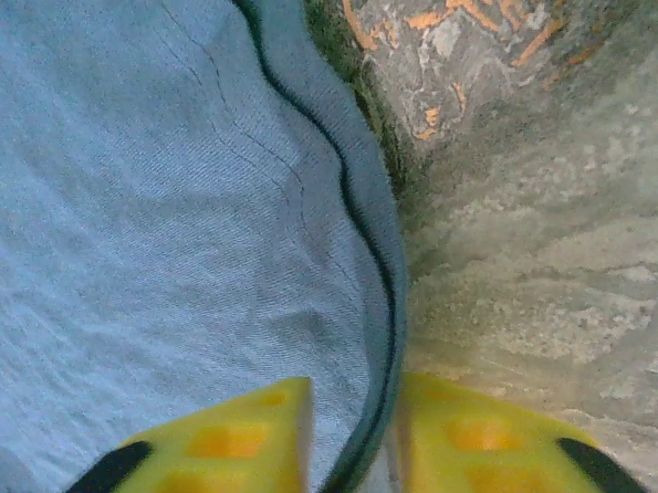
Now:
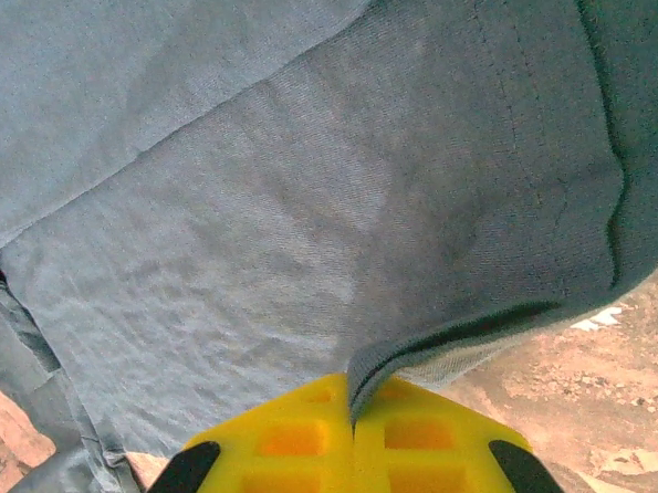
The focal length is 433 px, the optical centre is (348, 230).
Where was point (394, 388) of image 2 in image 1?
on the gripper
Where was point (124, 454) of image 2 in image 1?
out of view
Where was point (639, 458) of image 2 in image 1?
hidden
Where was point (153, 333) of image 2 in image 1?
[53, 403]
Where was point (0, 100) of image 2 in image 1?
out of view
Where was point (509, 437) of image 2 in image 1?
on the gripper
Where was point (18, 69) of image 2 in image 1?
out of view
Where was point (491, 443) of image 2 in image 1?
on the gripper
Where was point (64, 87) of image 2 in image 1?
out of view
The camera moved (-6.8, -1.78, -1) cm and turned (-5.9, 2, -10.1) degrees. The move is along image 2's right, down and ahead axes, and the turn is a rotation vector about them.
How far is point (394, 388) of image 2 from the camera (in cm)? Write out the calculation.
In image 1: it moves with the camera, so can't triangulate
Depth by eye ≈ 8.2 cm
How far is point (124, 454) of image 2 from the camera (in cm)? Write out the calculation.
In image 1: out of view, so can't triangulate
Depth by eye ≈ 37.0 cm
